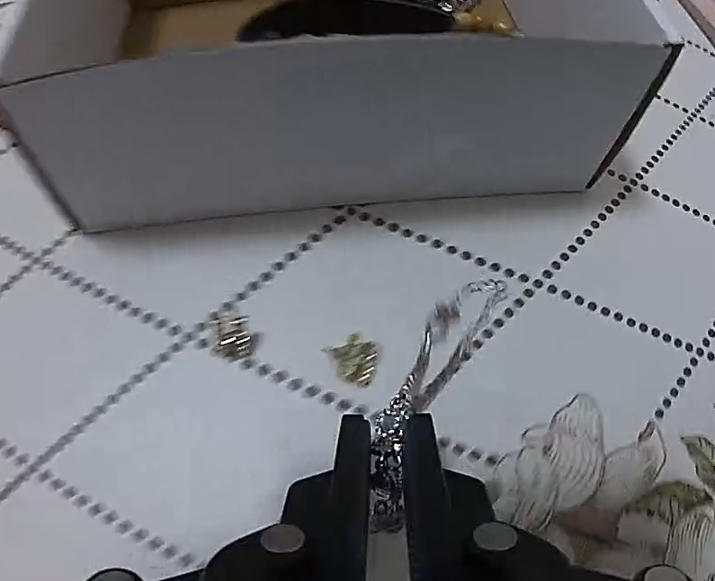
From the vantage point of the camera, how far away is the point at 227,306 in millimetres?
159

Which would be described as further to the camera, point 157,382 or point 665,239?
point 665,239

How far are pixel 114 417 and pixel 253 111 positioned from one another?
9.2 centimetres

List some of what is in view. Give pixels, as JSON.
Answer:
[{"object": "silver link chain", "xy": [450, 345]}]

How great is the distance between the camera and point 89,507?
132 mm

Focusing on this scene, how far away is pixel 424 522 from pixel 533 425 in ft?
0.25

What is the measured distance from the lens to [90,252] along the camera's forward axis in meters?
0.16

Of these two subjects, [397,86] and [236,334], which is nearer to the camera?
[397,86]

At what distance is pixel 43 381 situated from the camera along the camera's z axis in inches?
5.74

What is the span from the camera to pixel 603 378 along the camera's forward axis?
6.07 inches

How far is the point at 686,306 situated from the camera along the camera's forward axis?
0.17m

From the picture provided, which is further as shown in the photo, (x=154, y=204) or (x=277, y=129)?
(x=154, y=204)

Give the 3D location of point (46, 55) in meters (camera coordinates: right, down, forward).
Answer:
(-0.089, -0.066, 0.129)

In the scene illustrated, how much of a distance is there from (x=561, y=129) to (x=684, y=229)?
74 millimetres

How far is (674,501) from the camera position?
138mm

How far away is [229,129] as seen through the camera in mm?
132

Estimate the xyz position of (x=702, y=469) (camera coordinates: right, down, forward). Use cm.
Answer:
(10.8, 5.7, 14.2)

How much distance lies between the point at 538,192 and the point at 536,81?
0.06 meters
